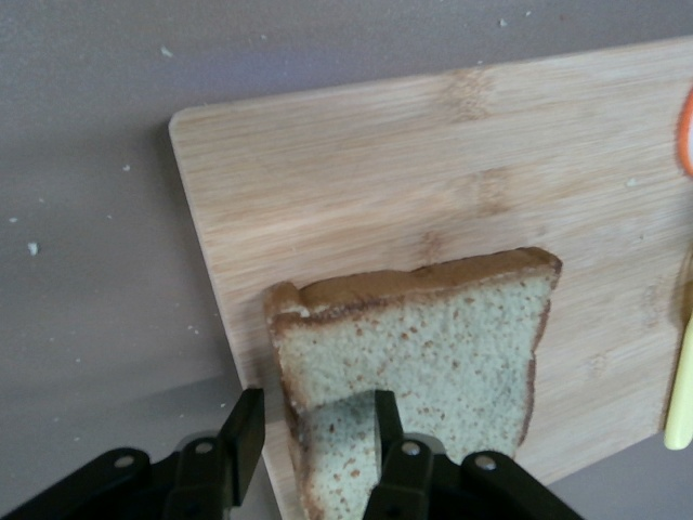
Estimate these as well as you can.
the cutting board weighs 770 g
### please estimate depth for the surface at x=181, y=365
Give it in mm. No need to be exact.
161 millimeters

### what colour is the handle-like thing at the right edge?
it's a pale yellow-green.

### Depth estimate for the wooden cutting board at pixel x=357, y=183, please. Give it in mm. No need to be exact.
143 millimeters

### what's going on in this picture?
a slice of bread lies on a wooden cutting board on a grey surface scattered with crumbs, with black gripper fingers at the bottom edge.

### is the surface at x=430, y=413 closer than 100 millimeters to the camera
No

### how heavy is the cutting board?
it weighs 770 g.

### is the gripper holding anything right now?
no, its fingers are open and don't seem to be holding anything, though one is right over the bread.

